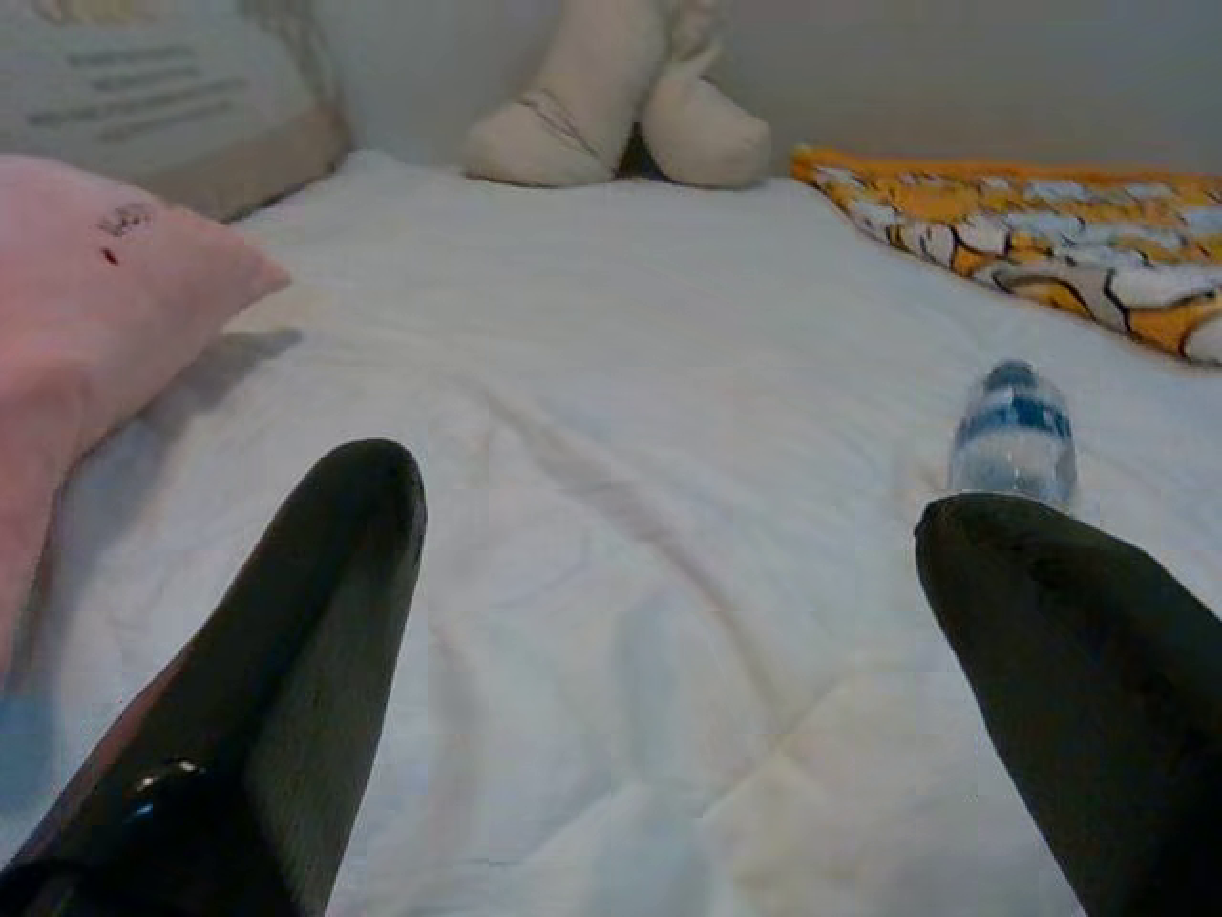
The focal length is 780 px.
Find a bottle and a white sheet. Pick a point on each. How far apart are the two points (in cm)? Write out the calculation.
Bottle: pixel (1016, 434), depth ≈ 41.1 cm
White sheet: pixel (680, 698), depth ≈ 30.8 cm
Gap across the image ≈ 21.7 cm
Depth gap = 41.1 - 30.8 = 10.3 cm
Distance = sqrt(gap across the image^2 + depth gap^2) = sqrt(21.7^2 + 10.3^2) = 24.0 cm
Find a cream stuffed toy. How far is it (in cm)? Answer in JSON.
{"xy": [569, 148], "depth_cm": 114.3}
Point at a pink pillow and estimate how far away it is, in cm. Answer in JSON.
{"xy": [121, 281], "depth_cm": 40.3}
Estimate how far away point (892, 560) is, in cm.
38.8
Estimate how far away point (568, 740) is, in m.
0.29
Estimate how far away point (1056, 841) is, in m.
0.08
